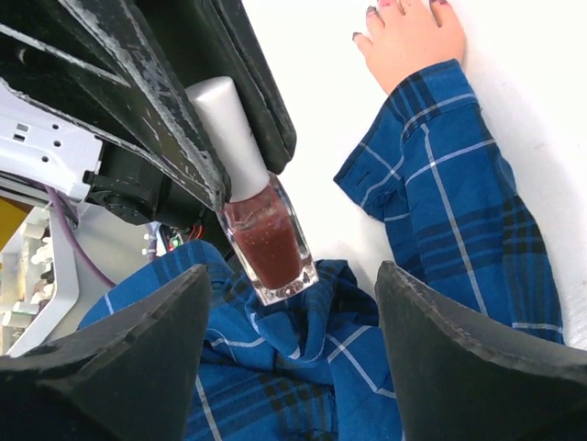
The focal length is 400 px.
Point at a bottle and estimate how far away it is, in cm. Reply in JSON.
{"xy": [258, 218], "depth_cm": 10.8}
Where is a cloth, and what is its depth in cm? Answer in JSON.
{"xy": [293, 383], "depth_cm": 25.4}
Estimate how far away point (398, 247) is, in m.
0.323
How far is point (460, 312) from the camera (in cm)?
9.6
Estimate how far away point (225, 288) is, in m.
0.250
